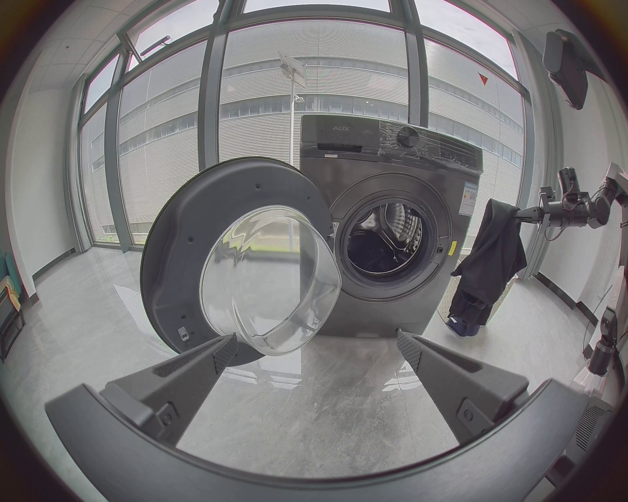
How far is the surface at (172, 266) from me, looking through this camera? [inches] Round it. 7 inches.
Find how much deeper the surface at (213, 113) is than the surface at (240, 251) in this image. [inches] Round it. 26 inches.
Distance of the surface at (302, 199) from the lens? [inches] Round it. 13 inches.
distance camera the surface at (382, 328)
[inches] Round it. 26 inches.
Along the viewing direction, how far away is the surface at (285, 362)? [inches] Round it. 24 inches.
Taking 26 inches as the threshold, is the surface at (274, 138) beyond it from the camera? Yes.
